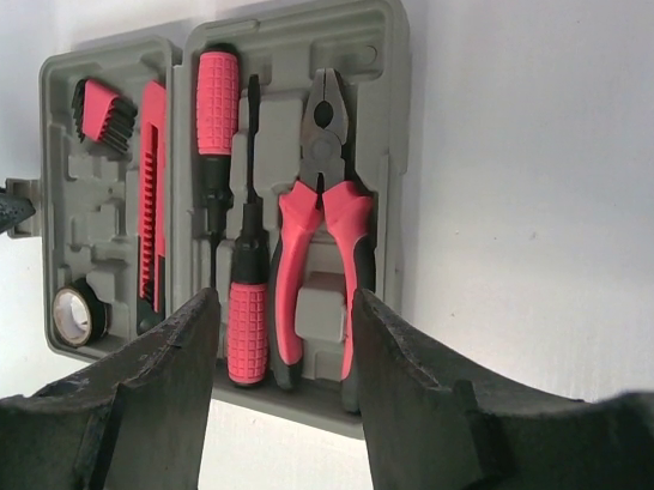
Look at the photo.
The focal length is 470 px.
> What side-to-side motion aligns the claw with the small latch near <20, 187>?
With respect to the gripper tips, the lateral displacement of the small latch near <20, 187> is 18.2 centimetres left.
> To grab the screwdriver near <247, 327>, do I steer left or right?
Aligning the TCP with the screwdriver near <247, 327> requires a shift to the left.
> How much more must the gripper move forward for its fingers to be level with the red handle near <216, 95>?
Along the tool axis, the red handle near <216, 95> sits beyond the tool tip by 13.3 centimetres.
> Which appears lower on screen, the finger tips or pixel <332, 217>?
The finger tips are lower in the photo.
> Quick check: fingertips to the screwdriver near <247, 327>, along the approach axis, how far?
Ignoring sideways offset, the screwdriver near <247, 327> is ahead of the fingertips along the tool axis by 3.8 centimetres.
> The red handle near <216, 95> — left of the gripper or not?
yes
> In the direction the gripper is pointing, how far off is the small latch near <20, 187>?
The forward offset of the small latch near <20, 187> from the gripper's fingertips along the tool axis is 15.0 centimetres.
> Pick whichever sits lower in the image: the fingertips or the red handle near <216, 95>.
In the image, the fingertips appear lower than the red handle near <216, 95>.
